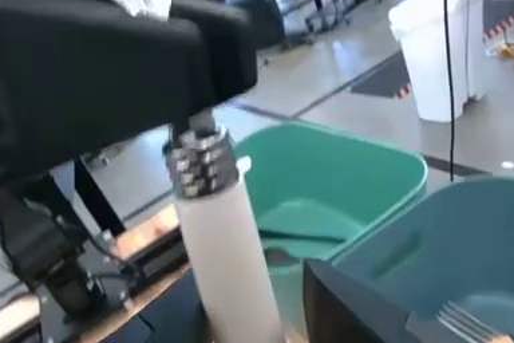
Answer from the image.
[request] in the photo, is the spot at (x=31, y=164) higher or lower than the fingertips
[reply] higher
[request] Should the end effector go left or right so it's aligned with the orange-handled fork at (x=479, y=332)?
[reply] right
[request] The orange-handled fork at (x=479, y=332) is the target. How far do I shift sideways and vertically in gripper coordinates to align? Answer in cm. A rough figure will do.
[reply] right 21 cm, down 18 cm
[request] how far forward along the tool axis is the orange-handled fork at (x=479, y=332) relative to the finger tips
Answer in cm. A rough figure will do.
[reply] 20 cm
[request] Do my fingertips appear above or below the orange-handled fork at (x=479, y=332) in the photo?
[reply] above
